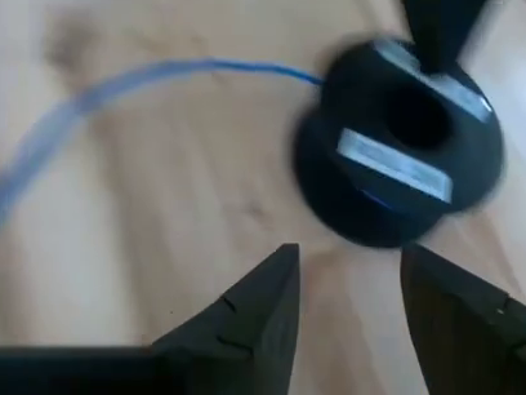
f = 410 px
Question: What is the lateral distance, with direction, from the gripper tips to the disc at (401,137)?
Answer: Right 14 millimeters

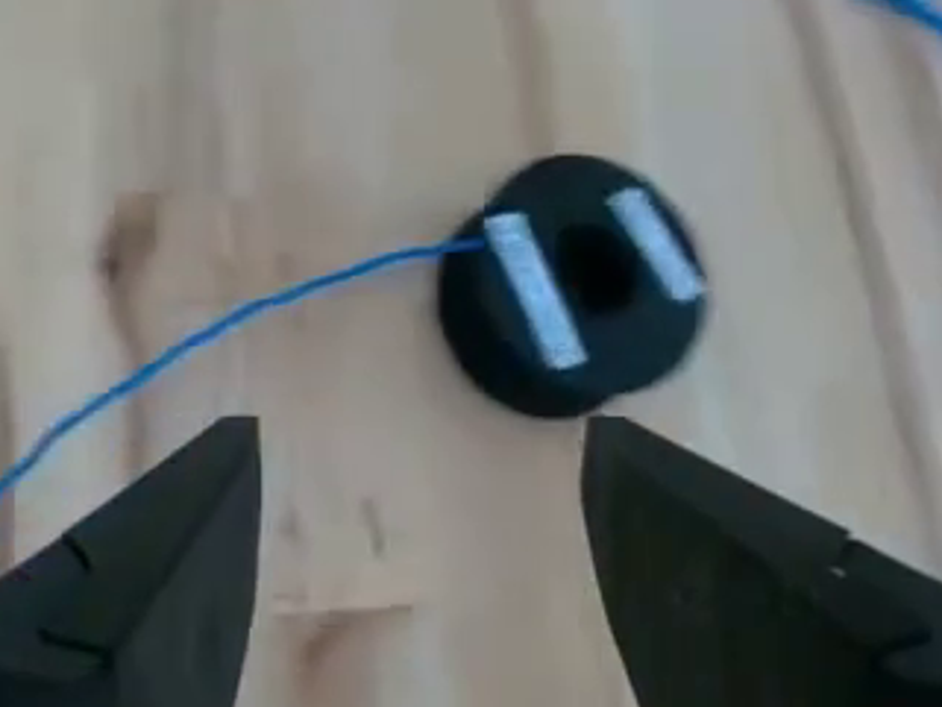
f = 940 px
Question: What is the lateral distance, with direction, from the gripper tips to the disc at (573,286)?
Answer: Right 55 millimeters

